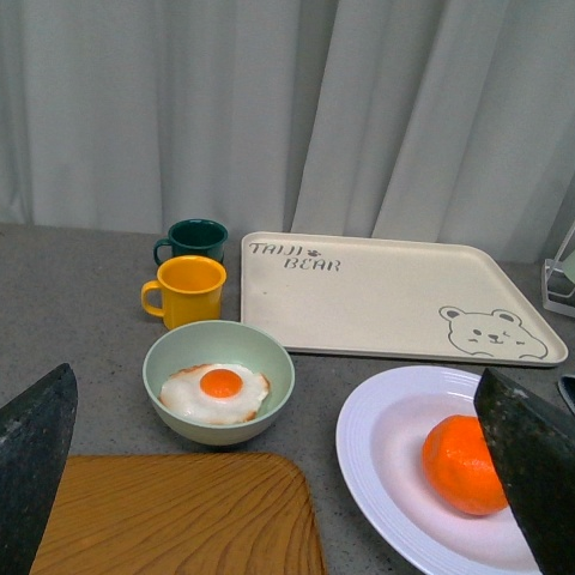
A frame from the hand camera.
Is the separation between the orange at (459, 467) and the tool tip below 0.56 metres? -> Yes
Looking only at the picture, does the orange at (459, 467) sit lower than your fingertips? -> Yes
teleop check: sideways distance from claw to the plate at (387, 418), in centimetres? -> 13.5 centimetres right
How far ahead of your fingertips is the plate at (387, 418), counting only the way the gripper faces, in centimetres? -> About 23.9 centimetres
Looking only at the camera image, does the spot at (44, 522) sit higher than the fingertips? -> No
